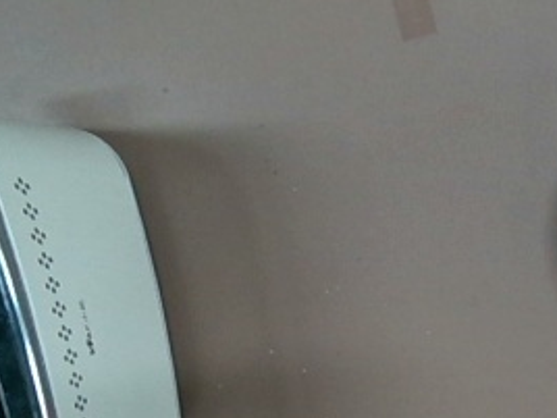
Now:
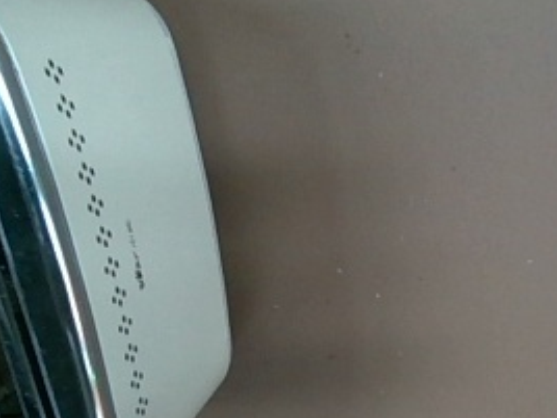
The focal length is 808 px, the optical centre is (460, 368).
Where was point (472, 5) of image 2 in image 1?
[362, 131]
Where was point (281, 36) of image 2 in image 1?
[214, 165]
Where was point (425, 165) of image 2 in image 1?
[335, 258]
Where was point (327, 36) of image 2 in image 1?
[250, 162]
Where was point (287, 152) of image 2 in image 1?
[223, 256]
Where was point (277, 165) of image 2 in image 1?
[215, 266]
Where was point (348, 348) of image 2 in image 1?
out of view
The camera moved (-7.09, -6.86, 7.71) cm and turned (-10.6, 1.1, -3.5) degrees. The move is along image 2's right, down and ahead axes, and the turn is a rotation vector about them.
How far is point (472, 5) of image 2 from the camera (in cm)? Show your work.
Same point in image 1: (362, 131)
Lens distortion: small
Without the rotation = (362, 131) rotated by (10.6, -1.1, 3.5) degrees = (359, -50)
Disparity in x = 359 - 472 = -113 px
Pixels from centre = 359 - 460 = -101 px
Depth = (focal length * move right - pixels from centre * move ahead) / disparity = (808 * (-7.09) - (-101) * 7.71) / (-113) = (-5728.72 - (-778.71)) / (-113) = -4950.01 / (-113) = 43.8 cm
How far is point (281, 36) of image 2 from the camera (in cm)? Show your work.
Same point in image 1: (214, 165)
Lens distortion: small
Without the rotation = (214, 165) rotated by (10.6, -1.1, 3.5) degrees = (198, -22)
Disparity in x = 198 - 281 = -83 px
Pixels from centre = 198 - 460 = -262 px
Depth = (focal length * move right - pixels from centre * move ahead) / disparity = (808 * (-7.09) - (-262) * 7.71) / (-83) = (-5728.72 - (-2020.02)) / (-83) = -3708.7 / (-83) = 44.7 cm
